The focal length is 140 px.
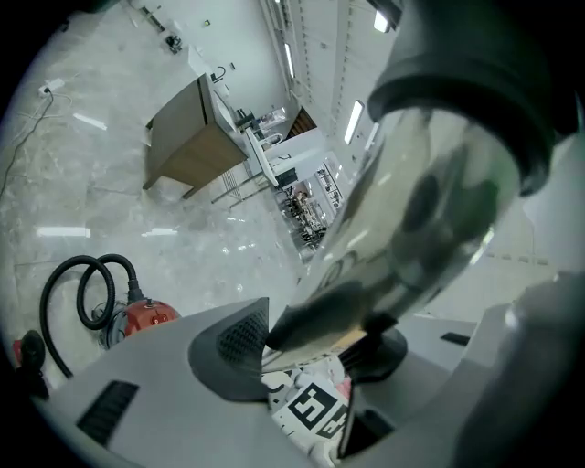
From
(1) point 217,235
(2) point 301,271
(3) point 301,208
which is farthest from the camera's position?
(3) point 301,208

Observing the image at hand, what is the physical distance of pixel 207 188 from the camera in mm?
1503

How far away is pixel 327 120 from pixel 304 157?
1320 mm

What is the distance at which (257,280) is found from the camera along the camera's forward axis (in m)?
1.80

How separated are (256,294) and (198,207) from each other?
121.4cm

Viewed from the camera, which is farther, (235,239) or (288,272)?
(288,272)

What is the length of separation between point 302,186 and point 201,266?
498.3 centimetres

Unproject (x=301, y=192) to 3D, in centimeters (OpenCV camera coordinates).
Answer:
(25.4, -165.5, 538.9)

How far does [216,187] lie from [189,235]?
0.98m

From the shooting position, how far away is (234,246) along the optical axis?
1.64 m

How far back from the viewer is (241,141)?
99.0 centimetres

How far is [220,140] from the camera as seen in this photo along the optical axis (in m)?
0.73

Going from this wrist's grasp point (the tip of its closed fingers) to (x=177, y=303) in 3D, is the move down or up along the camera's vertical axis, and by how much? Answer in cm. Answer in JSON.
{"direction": "down", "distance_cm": 40.2}

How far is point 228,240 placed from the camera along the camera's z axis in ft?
5.10

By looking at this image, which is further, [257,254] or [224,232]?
[257,254]

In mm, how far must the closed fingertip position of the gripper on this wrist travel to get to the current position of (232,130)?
1198

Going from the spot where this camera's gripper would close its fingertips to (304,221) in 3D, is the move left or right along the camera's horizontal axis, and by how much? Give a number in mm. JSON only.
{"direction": "right", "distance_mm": 383}

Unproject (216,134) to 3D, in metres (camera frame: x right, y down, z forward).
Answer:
(-0.484, -0.609, 0.673)

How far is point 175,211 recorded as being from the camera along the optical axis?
934mm

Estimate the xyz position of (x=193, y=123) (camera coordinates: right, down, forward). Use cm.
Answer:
(-63.2, -68.5, 60.4)

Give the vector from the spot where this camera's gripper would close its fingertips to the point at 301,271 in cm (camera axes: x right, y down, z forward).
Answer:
(18.1, 106.7, 391.3)

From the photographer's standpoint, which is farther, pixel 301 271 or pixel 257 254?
pixel 301 271

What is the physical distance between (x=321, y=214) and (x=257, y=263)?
12.670ft

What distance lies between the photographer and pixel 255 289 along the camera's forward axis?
1659 mm

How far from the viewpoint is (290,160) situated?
153.57 inches

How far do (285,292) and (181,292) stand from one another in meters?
2.06

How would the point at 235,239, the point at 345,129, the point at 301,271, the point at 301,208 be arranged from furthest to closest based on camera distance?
the point at 301,208 > the point at 301,271 > the point at 345,129 > the point at 235,239
